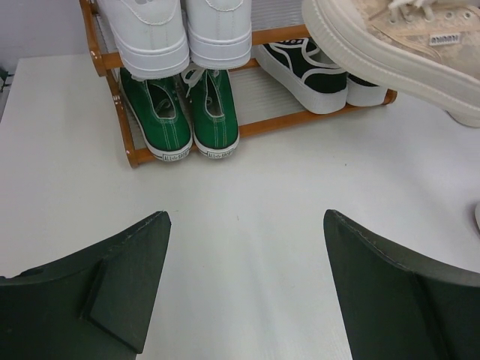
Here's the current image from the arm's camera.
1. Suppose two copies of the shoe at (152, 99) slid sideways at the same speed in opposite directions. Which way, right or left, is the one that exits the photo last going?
right
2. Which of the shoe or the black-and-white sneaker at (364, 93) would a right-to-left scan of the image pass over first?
the black-and-white sneaker
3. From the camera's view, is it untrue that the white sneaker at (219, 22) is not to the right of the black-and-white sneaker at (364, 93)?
no
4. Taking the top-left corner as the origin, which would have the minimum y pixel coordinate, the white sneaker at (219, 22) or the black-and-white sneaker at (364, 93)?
the white sneaker
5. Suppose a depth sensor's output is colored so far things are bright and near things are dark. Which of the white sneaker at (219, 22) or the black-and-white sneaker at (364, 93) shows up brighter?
the black-and-white sneaker
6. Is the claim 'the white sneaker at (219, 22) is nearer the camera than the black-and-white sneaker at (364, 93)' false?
no
